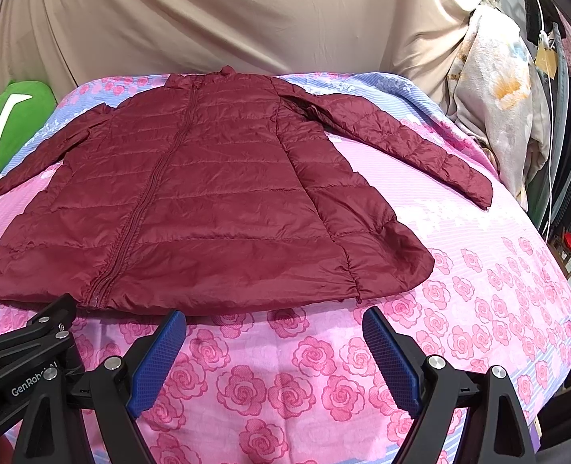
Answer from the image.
> distance from camera to the dark red quilted jacket seen at 200,200 in cm? Round it. Answer in JSON.
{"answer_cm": 24}
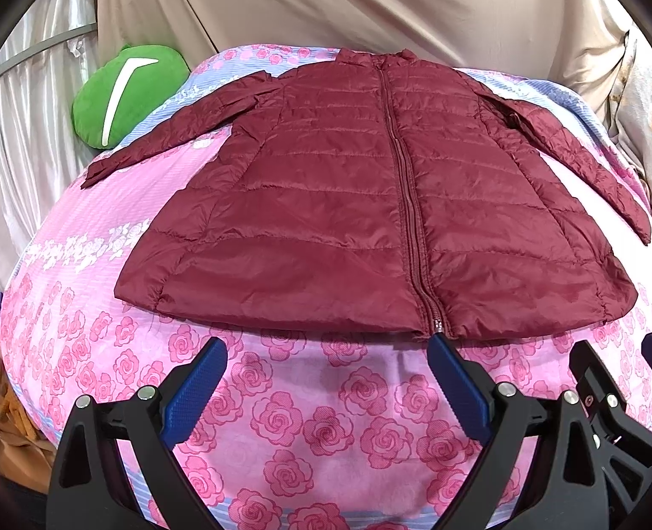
> distance from camera to the pink rose-patterned bedsheet seen at 310,419 in cm? Round it. Answer in JSON.
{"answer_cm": 14}
